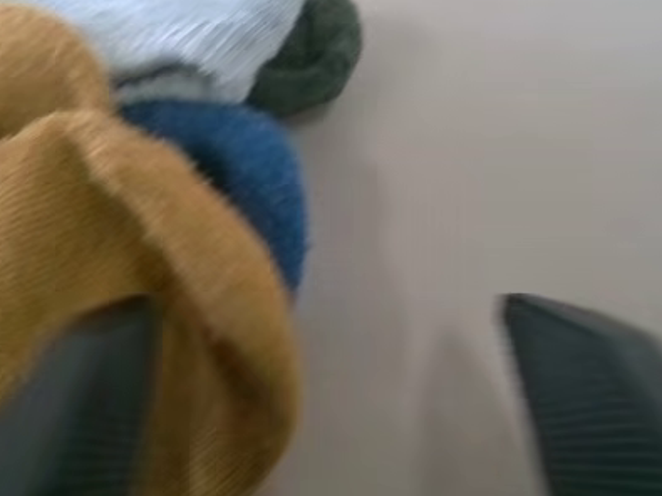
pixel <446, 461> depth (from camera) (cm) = 11
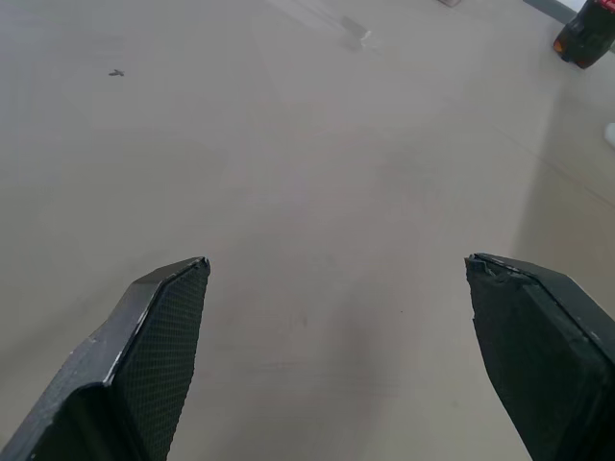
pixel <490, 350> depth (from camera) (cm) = 8
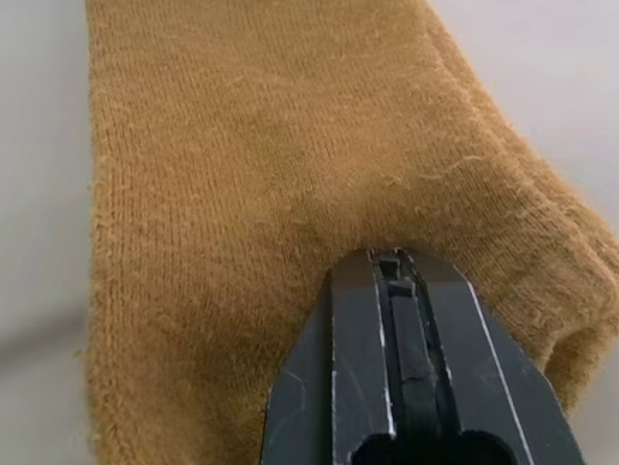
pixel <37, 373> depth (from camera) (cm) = 9
